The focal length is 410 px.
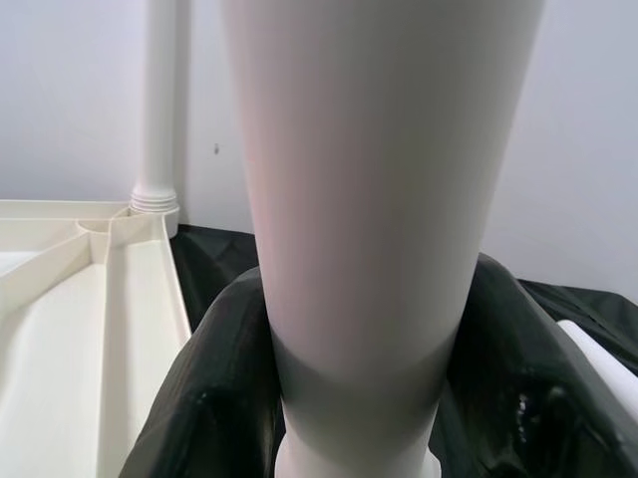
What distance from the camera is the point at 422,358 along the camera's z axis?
6.4 cm

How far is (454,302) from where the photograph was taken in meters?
0.061

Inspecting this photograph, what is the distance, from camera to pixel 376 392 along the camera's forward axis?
0.065 meters

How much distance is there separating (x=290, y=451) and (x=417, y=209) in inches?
2.31

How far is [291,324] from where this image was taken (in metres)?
0.063

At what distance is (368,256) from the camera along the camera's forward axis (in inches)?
2.13

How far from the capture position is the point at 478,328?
6.4cm

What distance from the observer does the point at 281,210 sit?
0.182 ft

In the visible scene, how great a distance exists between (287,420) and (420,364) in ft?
0.096

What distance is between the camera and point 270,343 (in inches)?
2.70

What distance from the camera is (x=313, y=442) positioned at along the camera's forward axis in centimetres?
7.5

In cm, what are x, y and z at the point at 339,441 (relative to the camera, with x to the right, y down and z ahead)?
(0.4, 3.7, 7.2)

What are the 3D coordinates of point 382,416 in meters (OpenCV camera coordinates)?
(0.011, 0.031, 0.068)

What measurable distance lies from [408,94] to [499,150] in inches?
0.63

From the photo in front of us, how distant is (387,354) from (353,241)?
0.020 metres

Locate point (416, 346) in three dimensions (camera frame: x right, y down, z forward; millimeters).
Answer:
(15, 17, 61)
